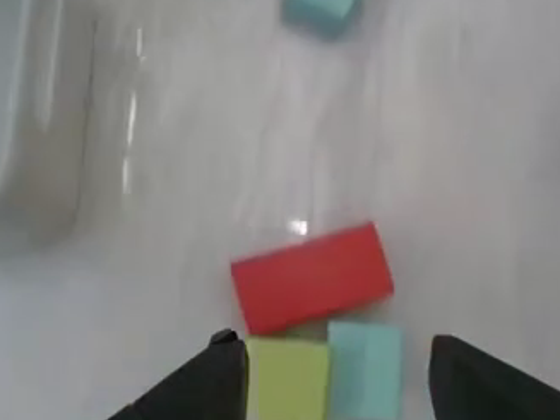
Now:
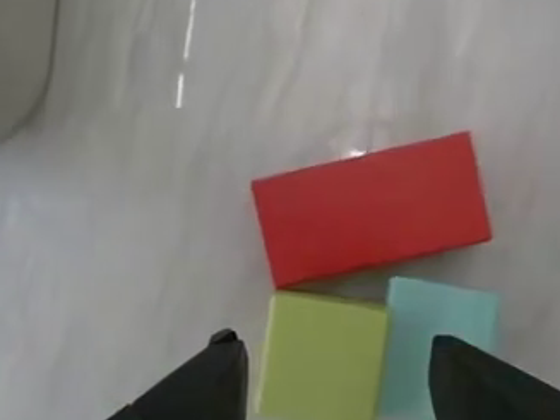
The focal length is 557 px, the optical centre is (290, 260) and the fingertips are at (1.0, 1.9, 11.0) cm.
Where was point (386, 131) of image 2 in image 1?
[319, 223]
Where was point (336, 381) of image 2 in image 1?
[297, 395]
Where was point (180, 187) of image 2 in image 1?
[177, 272]
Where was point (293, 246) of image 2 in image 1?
[261, 305]
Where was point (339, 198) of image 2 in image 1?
[291, 270]
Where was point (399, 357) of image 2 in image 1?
[340, 377]
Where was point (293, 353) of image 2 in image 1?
[266, 378]
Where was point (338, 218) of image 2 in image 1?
[290, 284]
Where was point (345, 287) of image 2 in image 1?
[294, 332]
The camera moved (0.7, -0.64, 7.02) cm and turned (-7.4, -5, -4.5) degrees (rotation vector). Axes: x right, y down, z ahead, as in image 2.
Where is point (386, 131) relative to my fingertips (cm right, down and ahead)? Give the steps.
In image 1: (319, 223)
Lens distortion: small, but the shift is too small to rely on once the turn is undone
Depth ≈ 16.3 cm
Right of the camera = (x − centre x) × depth ÷ focal length = (386 − 290) × 16.3 ÷ 557 = 2.8 cm
Down from the camera = (y − centre y) × depth ÷ focal length = (131 − 260) × 16.3 ÷ 557 = -3.8 cm
From the fingertips = (right, down, depth) − fingertips = (2.8, -3.8, 16.3) − (1.0, 1.9, 11.0) = (1.8, -5.7, 5.3) cm
Between the fingers? no
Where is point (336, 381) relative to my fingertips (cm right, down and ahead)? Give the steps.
In image 1: (297, 395)
Lens distortion: small
With the camera's turn undone = (297, 395) rotated by (7.4, 5, 4.5) degrees = (337, 323)
Disparity in y = 323 − 381 = -58 px
Pixels from centre = 323 − 260 = 63 px
Depth = (focal length × move down − pixels from centre × move ahead) ÷ disparity = (557 × (-0.64) − 63 × 7.02) ÷ (-58) = (-356.48 − 442.26) ÷ (-58) = -798.74 ÷ (-58) = 13.8 cm
Right of the camera = (x − centre x) × depth ÷ focal length = (336 − 290) × 13.8 ÷ 557 = 1.1 cm
Down from the camera = (y − centre y) × depth ÷ focal length = (381 − 260) × 13.8 ÷ 557 = 3.0 cm
From the fingertips = (right, down, depth) − fingertips = (1.1, 3.0, 13.8) − (1.0, 1.9, 11.0) = (0.1, 1.1, 2.8) cm
Between the fingers? no
